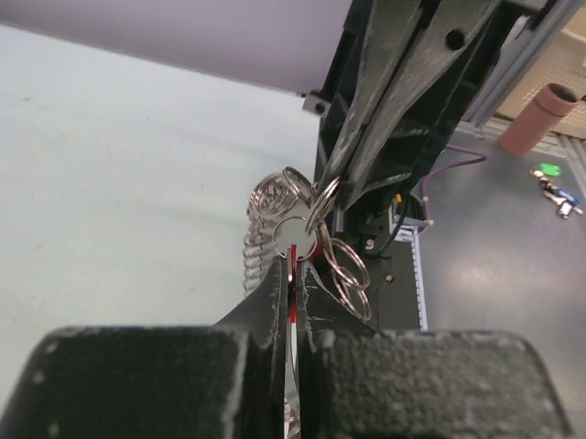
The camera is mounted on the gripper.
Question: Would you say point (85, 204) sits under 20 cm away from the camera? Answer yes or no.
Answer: no

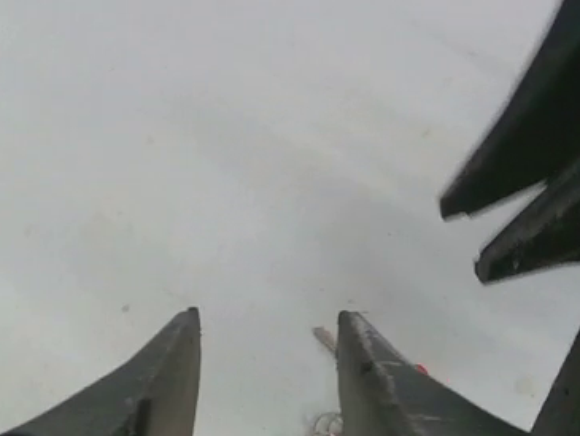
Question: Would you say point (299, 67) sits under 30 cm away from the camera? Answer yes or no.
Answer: no

